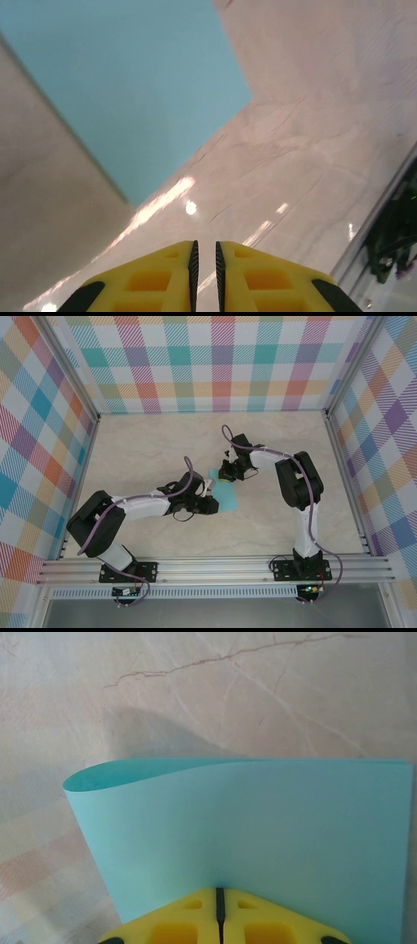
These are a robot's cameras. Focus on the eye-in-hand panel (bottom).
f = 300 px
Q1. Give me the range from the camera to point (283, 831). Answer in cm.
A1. 6.9cm

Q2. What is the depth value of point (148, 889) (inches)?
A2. 4.2in

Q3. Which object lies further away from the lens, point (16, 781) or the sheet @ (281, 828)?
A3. Point (16, 781)

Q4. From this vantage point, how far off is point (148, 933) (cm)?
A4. 6.6cm

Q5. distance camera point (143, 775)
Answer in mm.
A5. 88mm

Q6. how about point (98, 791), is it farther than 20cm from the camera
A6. No

